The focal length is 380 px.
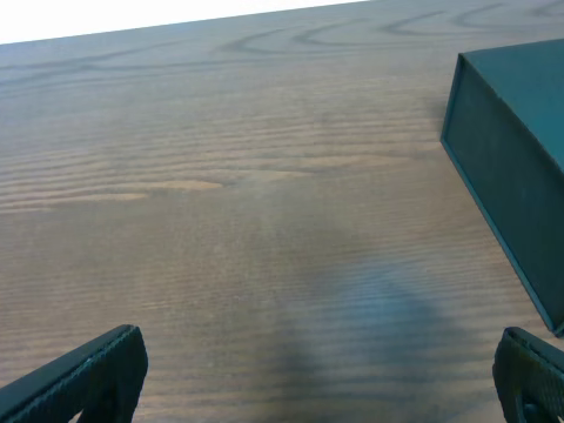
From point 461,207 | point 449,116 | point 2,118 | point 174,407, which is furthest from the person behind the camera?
point 2,118

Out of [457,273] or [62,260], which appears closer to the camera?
[457,273]

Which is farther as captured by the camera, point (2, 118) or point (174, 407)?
point (2, 118)

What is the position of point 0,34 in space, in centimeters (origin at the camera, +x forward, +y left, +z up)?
(57.2, 39.3, 24.9)

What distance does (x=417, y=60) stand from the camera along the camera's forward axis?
416 mm

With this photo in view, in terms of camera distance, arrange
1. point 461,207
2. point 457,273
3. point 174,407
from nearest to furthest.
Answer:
1. point 174,407
2. point 457,273
3. point 461,207

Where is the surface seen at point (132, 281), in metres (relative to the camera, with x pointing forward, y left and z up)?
(0.268, 0.101, -0.047)

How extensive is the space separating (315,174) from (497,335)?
0.18 m

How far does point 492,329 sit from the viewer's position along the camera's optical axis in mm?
210

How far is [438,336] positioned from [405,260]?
54 mm

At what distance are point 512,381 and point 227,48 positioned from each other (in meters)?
0.49

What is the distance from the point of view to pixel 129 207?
317mm

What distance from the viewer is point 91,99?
43.9 centimetres

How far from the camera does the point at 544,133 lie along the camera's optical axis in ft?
0.64

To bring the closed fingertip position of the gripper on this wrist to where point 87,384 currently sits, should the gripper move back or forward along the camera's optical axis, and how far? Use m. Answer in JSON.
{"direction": "back", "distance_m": 0.018}

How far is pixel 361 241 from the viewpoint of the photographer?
0.26 metres

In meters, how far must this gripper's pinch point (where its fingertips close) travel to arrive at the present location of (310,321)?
0.14

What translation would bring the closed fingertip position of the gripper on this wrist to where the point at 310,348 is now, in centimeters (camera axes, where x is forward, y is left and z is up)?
(12.5, -0.9, -4.5)

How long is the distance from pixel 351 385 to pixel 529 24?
1.615 ft

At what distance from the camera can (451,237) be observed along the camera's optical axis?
25.6cm

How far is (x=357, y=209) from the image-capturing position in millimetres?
283

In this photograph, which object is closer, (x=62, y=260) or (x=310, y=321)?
(x=310, y=321)

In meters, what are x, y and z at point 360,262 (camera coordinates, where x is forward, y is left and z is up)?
(0.253, -0.053, -0.034)

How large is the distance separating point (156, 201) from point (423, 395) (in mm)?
238

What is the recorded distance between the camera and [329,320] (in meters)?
0.23

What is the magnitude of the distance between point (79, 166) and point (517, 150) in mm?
353

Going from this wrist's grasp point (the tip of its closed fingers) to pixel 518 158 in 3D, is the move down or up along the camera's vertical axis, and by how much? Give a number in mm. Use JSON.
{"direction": "up", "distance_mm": 65}
